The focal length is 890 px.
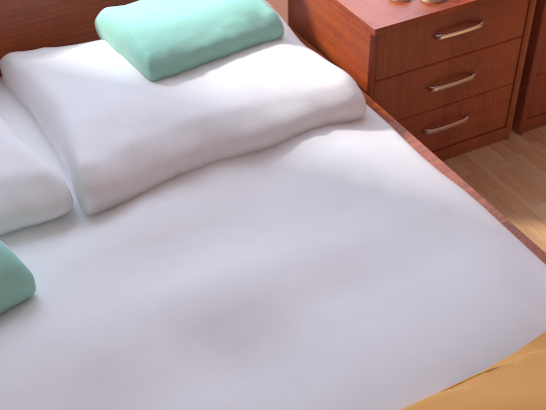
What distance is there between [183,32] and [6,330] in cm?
73

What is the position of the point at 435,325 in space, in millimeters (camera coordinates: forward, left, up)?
(1370, -249, -185)

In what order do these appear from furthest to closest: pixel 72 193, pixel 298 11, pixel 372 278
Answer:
pixel 298 11 → pixel 72 193 → pixel 372 278

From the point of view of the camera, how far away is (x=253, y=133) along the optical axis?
5.54ft

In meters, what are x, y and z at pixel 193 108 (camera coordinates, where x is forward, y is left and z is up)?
(1.69, 0.15, 0.18)

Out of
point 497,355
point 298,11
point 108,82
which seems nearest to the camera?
point 497,355

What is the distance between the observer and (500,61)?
210 cm

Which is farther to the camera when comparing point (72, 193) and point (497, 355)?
point (72, 193)

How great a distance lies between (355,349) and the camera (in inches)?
51.9

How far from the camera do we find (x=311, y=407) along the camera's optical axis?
4.07 feet

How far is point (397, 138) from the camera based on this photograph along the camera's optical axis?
176 centimetres

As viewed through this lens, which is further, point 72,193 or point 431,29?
point 431,29

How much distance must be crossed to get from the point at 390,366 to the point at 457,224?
0.35 m

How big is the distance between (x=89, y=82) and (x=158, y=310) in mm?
595

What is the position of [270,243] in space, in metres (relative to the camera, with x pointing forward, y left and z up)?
(1.53, 0.00, -0.07)

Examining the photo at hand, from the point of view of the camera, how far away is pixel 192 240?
60.5 inches

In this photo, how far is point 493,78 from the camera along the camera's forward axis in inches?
83.6

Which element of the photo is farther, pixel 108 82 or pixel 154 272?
pixel 108 82

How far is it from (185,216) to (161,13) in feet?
1.61

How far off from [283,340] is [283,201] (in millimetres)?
341

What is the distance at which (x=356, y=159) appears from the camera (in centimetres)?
167

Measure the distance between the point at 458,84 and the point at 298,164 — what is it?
56 cm

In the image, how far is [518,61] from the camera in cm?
213
